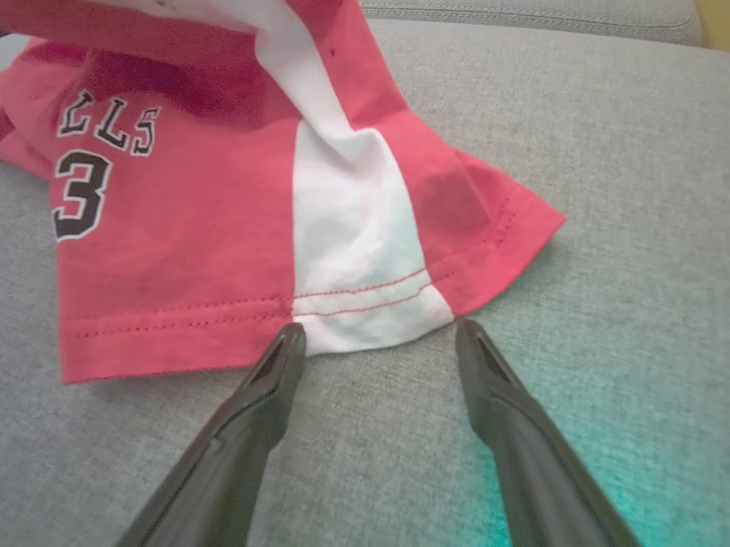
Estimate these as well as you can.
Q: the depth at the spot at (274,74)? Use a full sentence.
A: The spot at (274,74) sits 13.1cm from the camera.
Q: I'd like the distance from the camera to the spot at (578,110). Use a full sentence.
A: From the lens, the spot at (578,110) is about 17.1cm away.
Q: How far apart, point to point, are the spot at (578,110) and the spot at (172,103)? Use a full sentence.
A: In the real scene, the spot at (578,110) and the spot at (172,103) are separated by 16.8cm, point to point.
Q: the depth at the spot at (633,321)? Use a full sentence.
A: The distance from the camera to the spot at (633,321) is 10.2cm.
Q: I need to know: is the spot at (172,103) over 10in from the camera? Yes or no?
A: no
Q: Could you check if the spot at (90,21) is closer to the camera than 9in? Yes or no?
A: yes
